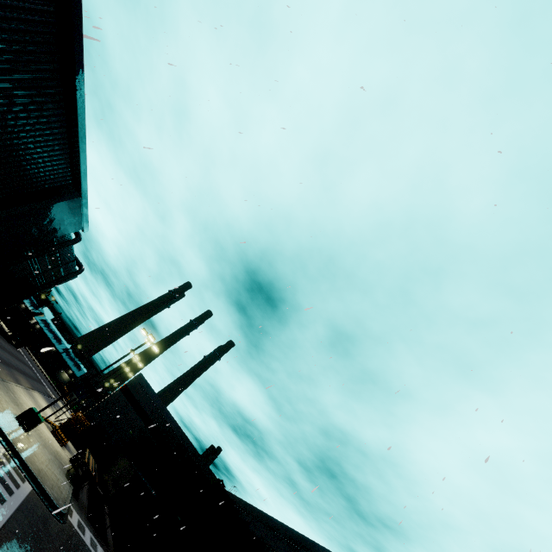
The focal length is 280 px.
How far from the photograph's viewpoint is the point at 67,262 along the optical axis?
5447cm

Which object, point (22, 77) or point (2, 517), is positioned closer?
point (22, 77)

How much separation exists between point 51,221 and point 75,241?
52.9 meters

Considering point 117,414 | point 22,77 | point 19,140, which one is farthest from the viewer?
point 117,414

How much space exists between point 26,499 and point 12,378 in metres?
23.9

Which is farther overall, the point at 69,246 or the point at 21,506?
the point at 69,246

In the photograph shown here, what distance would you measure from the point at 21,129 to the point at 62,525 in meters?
21.5

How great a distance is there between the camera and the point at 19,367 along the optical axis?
40156 mm

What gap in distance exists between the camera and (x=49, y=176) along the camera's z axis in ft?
11.8

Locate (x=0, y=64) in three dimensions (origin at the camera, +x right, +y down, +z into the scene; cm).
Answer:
(-232, -178, 233)

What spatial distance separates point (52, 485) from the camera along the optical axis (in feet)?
55.5

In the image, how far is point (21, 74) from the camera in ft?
8.13

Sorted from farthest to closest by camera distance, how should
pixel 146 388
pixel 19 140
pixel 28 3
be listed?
pixel 146 388, pixel 19 140, pixel 28 3

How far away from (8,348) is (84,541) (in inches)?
1562

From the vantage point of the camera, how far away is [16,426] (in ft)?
59.8

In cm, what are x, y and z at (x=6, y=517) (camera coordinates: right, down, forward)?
(-1025, 916, 1049)

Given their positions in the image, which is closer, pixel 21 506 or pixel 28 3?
pixel 28 3

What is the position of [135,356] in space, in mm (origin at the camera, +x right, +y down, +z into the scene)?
(-16599, 9551, 32688)

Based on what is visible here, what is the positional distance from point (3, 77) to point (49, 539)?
18862 mm

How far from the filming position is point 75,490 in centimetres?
2305

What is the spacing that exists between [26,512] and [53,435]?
65.2 ft

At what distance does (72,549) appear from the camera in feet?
46.4

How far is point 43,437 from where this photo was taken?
76.5 feet
